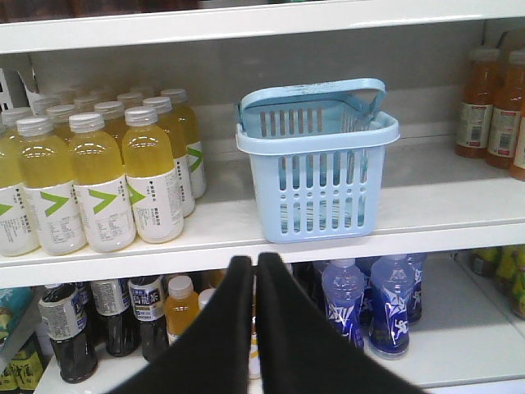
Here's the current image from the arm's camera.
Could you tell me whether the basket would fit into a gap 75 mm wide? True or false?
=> False.
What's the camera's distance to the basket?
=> 459 mm.
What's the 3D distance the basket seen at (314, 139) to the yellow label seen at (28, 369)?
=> 939 mm.
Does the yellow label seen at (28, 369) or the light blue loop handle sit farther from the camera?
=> The yellow label.
